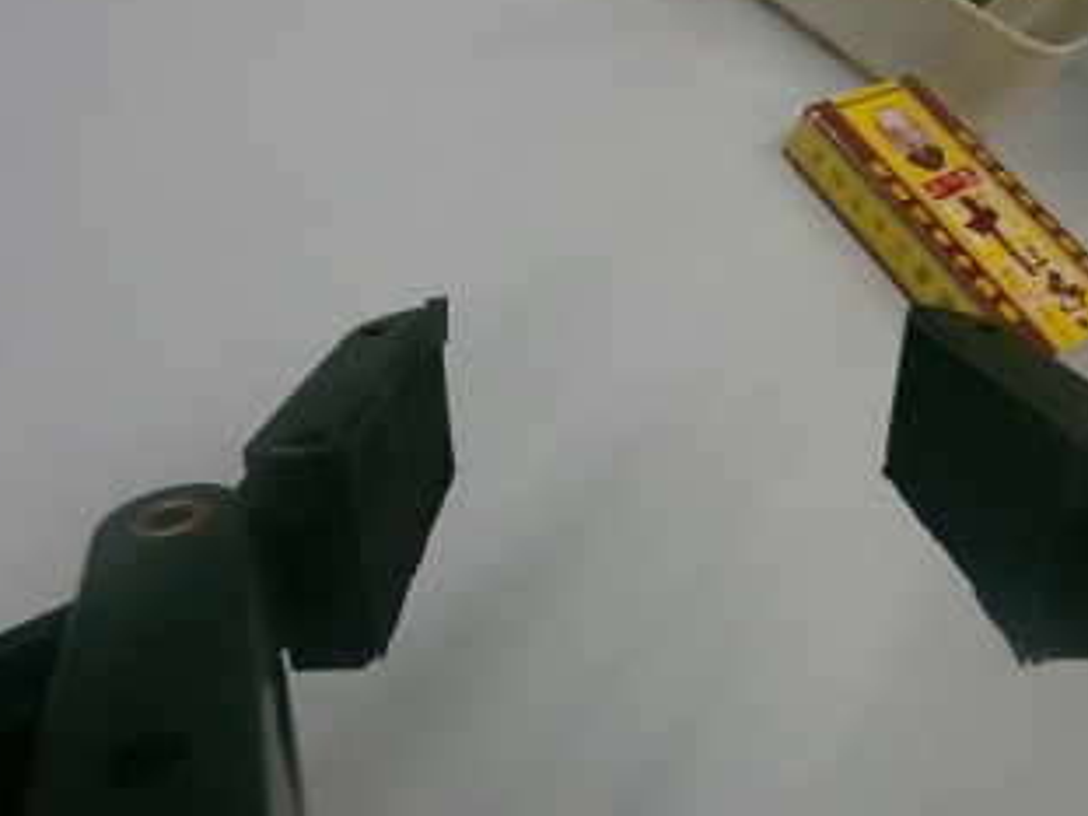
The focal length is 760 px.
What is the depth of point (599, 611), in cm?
18.7
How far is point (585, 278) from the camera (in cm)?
23.8
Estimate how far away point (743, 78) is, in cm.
30.7
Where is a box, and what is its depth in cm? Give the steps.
Position in the image: (977, 253)
Edge pixels: (830, 101), (1069, 347)
Span in pixels = sqrt((1069 - 830)^2 + (347 - 101)^2) = 343 px
True span: about 11.7 cm
Distance from the camera = focal length * true span / span in pixels = 760 * 11.7 / 343 = 25.9 cm
